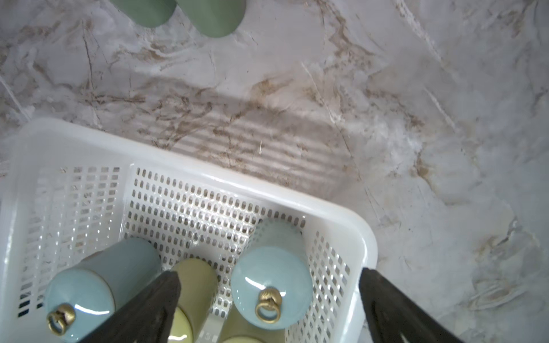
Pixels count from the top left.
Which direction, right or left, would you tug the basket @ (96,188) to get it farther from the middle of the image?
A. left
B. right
A. left
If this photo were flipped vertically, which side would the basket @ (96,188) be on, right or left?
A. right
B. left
B. left
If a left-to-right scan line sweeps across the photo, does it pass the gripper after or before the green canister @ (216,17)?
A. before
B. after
B. after
